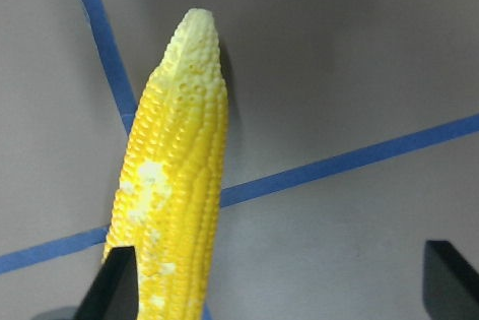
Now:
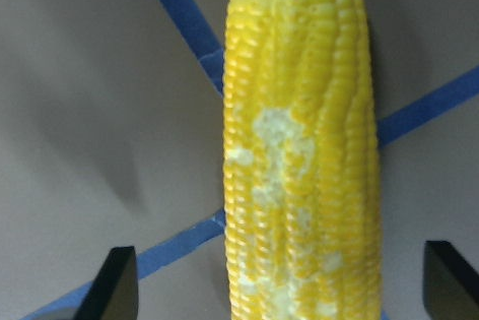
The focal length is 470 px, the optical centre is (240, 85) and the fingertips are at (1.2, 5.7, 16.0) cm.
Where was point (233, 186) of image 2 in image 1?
[118, 206]
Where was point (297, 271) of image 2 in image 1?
[143, 270]
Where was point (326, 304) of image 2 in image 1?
[158, 297]
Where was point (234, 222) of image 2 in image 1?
[113, 231]
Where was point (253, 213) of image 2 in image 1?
[125, 227]
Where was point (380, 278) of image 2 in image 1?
[202, 290]
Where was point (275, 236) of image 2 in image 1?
[135, 244]
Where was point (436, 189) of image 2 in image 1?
[265, 243]
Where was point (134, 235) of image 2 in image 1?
[45, 227]
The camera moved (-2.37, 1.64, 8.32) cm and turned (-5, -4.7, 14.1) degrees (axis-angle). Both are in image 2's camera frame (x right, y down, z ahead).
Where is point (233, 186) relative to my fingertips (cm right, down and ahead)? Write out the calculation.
Same point in image 1: (118, 206)
Lens distortion: small
Without the rotation = (118, 206) rotated by (5, 4.7, -14.1) degrees = (187, 182)
Shift in x = 187 - 233 = -46 px
Pixels from centre = 187 - 240 = -53 px
Depth = (focal length * move right - pixels from centre * move ahead) / shift = (470 * (-2.37) - (-53) * 8.32) / (-46) = (-1113.9 - (-440.96)) / (-46) = -672.94 / (-46) = 14.6 cm
Right of the camera = (x - centre x) * depth / focal length = (233 - 240) * 14.6 / 470 = -0.2 cm
Down from the camera = (y - centre y) * depth / focal length = (186 - 85) * 14.6 / 470 = 3.1 cm
Offset = (right, down, depth) - fingertips = (-0.2, 3.1, 14.6) - (1.2, 5.7, 16.0) = (-1.4, -2.6, -1.4) cm
Between the fingers? no
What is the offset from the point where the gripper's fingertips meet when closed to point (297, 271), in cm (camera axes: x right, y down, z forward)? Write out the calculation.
Same point in image 1: (143, 270)
Lens distortion: small
Without the rotation = (143, 270) rotated by (5, 4.7, -14.1) degrees = (226, 235)
Shift in x = 226 - 297 = -71 px
Pixels from centre = 226 - 240 = -14 px
Depth = (focal length * move right - pixels from centre * move ahead) / shift = (470 * (-2.37) - (-14) * 8.32) / (-71) = (-1113.9 - (-116.48)) / (-71) = -997.42 / (-71) = 14.0 cm
Right of the camera = (x - centre x) * depth / focal length = (297 - 240) * 14.0 / 470 = 1.7 cm
Down from the camera = (y - centre y) * depth / focal length = (271 - 85) * 14.0 / 470 = 5.5 cm
Offset = (right, down, depth) - fingertips = (1.7, 5.5, 14.0) - (1.2, 5.7, 16.0) = (0.5, -0.2, -2.0) cm
Between the fingers? yes
